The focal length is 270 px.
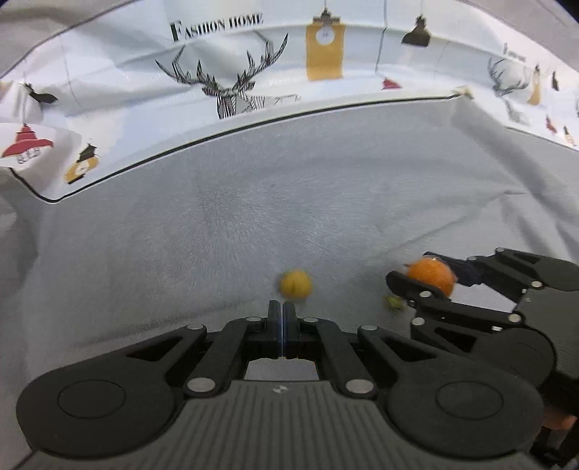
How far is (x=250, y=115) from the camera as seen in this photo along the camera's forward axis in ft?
0.987

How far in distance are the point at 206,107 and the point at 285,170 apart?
159 mm

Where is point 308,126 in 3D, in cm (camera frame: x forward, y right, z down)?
(30.4, 3.2, -13.9)

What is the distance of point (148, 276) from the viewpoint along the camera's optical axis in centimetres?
22.8

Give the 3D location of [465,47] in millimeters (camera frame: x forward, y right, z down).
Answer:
(312, 342, -364)

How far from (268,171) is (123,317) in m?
0.207

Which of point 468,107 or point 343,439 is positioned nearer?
point 343,439

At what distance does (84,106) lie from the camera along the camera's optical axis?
27.4 cm

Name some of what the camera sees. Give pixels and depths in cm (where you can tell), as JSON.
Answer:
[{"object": "small yellow fruit", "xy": [296, 285], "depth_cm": 22.5}, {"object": "small greenish scrap", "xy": [394, 303]}]

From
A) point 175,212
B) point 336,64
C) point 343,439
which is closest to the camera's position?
point 343,439

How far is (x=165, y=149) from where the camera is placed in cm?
29.4

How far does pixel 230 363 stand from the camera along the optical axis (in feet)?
0.232

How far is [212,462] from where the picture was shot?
3.5 cm

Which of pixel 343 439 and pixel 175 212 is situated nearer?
pixel 343 439

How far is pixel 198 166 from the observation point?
28.2 centimetres

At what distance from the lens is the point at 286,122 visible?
0.305 meters

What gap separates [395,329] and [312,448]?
0.673ft

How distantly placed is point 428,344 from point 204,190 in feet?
0.796
